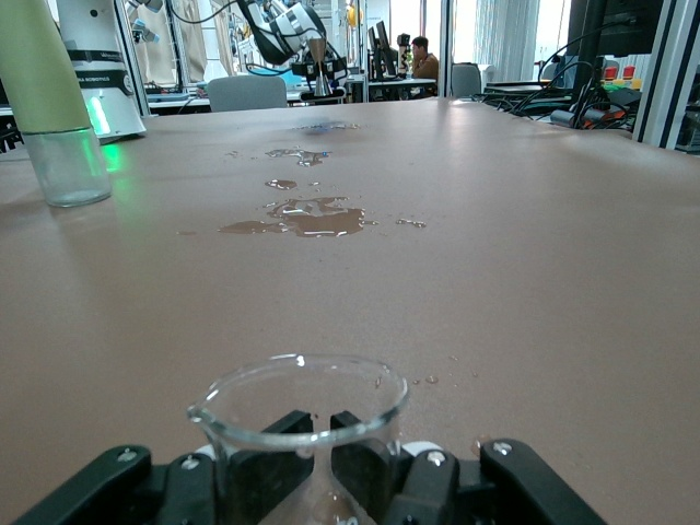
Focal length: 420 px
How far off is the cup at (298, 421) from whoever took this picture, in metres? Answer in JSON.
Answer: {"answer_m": 0.139}
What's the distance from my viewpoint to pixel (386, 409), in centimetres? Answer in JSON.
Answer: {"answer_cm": 16.9}
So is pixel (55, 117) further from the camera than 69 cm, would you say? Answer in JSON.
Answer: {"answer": false}
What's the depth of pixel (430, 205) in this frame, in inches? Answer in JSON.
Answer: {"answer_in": 17.2}
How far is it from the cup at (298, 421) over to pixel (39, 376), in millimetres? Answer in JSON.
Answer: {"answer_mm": 159}
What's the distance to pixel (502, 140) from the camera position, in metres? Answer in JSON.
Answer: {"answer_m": 0.757}
